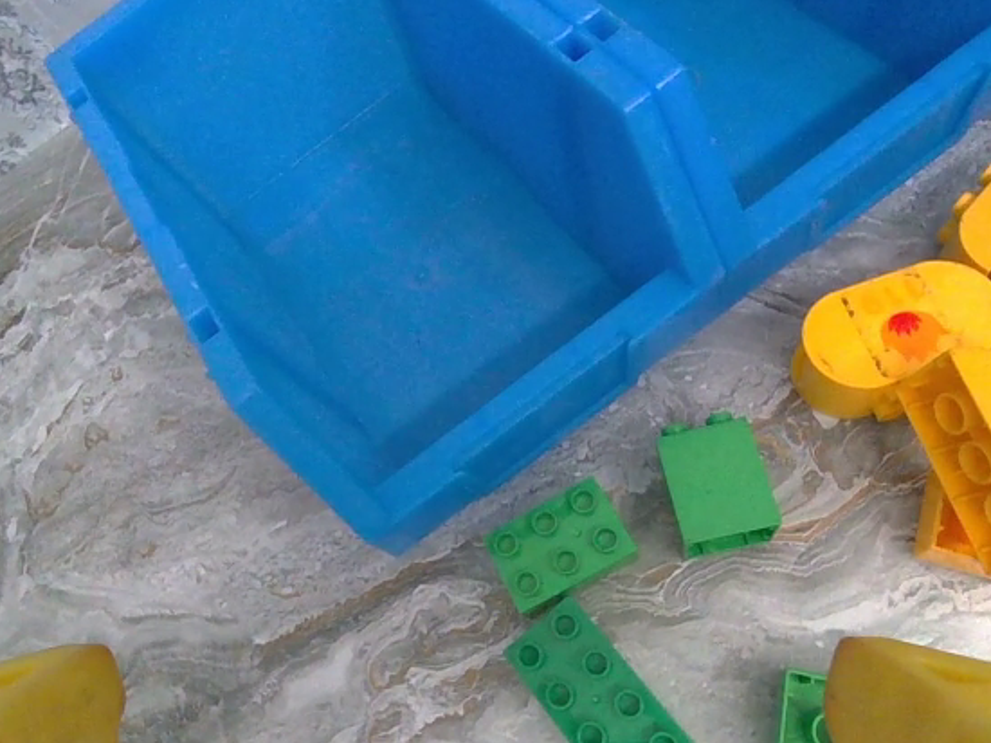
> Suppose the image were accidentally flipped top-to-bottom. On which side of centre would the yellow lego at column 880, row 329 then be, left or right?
right
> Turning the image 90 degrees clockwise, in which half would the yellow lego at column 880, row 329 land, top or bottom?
bottom
